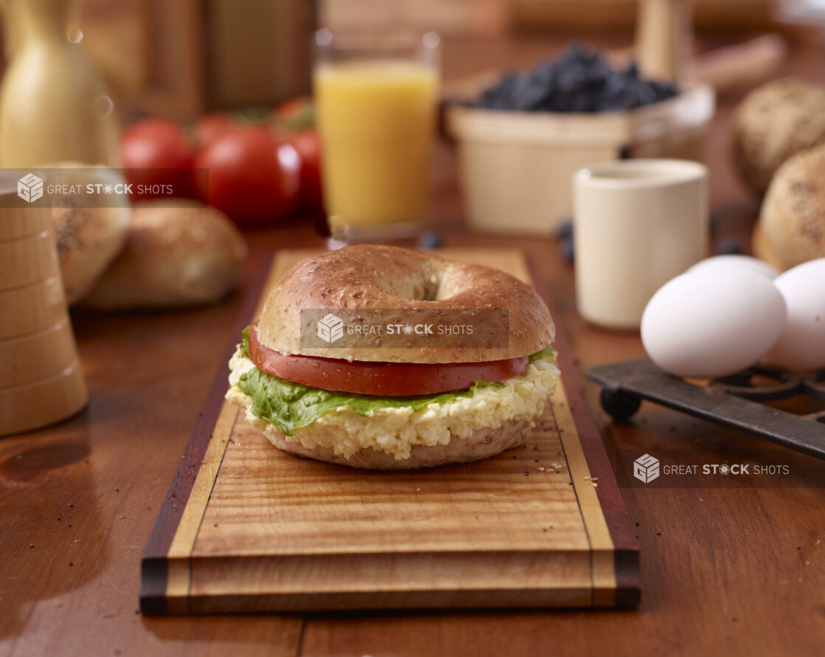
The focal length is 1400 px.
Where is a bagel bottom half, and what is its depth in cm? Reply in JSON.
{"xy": [414, 425], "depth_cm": 50.1}
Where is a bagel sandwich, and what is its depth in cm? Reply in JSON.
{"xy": [394, 359], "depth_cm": 50.2}
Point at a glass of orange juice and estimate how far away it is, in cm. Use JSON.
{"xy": [375, 132], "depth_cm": 89.7}
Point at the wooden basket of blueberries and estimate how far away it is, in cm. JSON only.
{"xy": [564, 134], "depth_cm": 85.8}
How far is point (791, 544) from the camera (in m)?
0.487
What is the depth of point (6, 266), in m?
0.563
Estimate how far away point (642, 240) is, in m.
0.685
